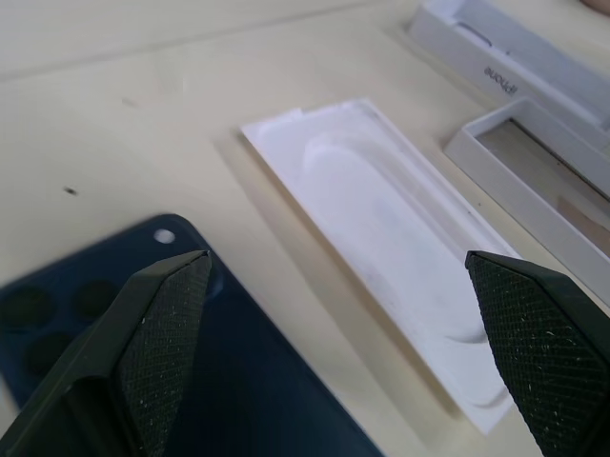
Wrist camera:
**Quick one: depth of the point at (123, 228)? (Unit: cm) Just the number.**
14.7

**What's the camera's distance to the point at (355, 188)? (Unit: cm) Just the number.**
19.9

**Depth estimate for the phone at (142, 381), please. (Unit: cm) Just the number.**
6.3

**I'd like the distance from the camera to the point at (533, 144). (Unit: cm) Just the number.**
27.4

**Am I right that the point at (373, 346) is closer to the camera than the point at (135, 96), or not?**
yep

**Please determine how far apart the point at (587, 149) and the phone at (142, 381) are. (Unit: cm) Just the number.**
30.2

